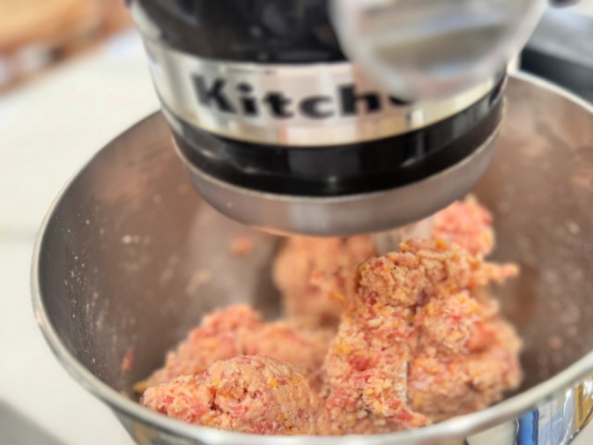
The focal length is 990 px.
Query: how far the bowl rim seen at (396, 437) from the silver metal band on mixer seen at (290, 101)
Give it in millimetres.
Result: about 108 mm
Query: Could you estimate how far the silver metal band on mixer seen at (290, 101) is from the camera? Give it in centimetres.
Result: about 30.6 cm
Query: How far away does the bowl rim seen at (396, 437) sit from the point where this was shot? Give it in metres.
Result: about 0.296 m
